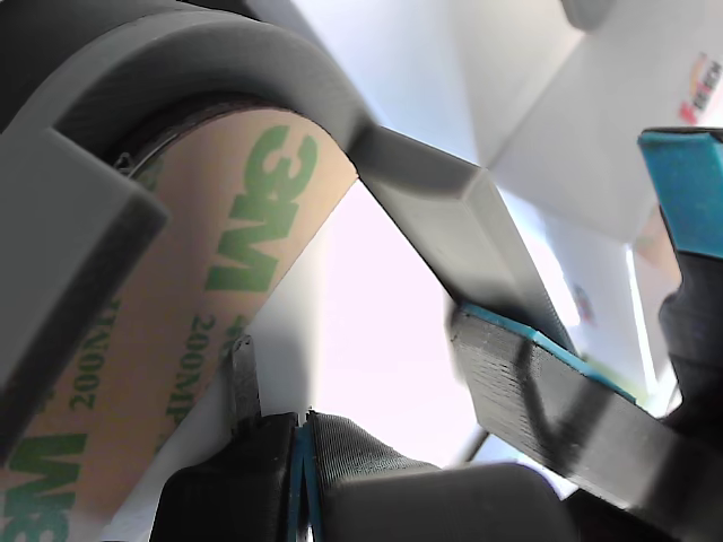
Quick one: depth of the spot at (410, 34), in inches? 10.2 inches.
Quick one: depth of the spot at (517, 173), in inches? 12.9 inches.
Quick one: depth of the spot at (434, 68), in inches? 10.9 inches.
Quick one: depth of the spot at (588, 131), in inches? 12.7 inches.
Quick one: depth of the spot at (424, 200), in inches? 4.5 inches.
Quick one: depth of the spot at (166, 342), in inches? 3.9 inches.
